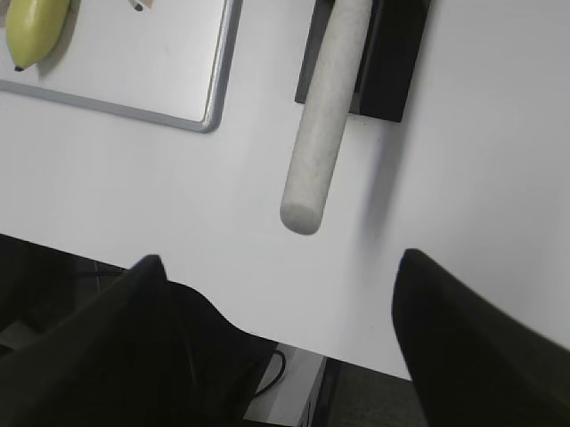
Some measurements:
Question: I want to know how far the point at [108, 400] is from the camera. A rough figure will do. Answer in a sentence.
Answer: The camera sees the point at [108, 400] at a depth of 83 mm.

Question: Check if the point at [556, 204] is closer to camera than the point at [132, 245]. Yes or no?
Answer: yes

Question: How far is the point at [530, 73] located from the point at [340, 210]? A rough figure will do. Answer in a sentence.
Answer: The direct distance between the point at [530, 73] and the point at [340, 210] works out to 156 mm.

Question: Tell me the distance from the viewpoint to the point at [118, 414]. A rough figure will do. Answer in a sentence.
Answer: The point at [118, 414] sits 88 mm from the camera.

